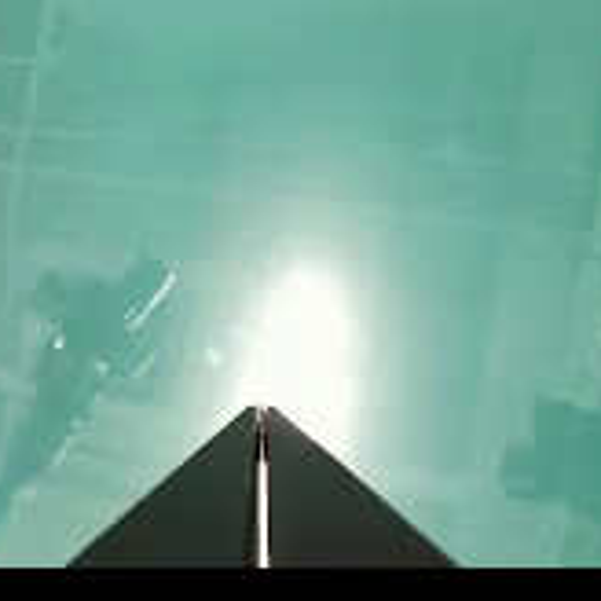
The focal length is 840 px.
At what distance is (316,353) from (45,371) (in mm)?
152

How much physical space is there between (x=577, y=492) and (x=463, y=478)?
46 mm

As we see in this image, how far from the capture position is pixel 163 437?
0.427 meters

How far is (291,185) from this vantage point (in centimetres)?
41.8

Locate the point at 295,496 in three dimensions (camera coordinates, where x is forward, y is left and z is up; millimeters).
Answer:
(131, 1, -31)

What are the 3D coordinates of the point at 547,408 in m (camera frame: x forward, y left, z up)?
(0.375, -0.106, -0.047)

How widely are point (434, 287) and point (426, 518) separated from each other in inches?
4.13

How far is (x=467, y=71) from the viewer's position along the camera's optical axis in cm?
39.8

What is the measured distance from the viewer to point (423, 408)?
39.1 cm

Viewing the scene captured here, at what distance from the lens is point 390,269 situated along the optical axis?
0.401 meters

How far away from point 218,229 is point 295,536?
1.017 ft

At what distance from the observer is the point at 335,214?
1.348 ft

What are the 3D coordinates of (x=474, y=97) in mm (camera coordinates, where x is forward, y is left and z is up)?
(396, -79, 93)

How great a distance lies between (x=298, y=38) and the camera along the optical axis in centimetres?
42.4

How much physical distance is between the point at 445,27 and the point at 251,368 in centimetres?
18.6

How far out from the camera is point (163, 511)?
0.383 feet

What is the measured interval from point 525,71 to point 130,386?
0.244 meters

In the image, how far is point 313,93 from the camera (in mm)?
419
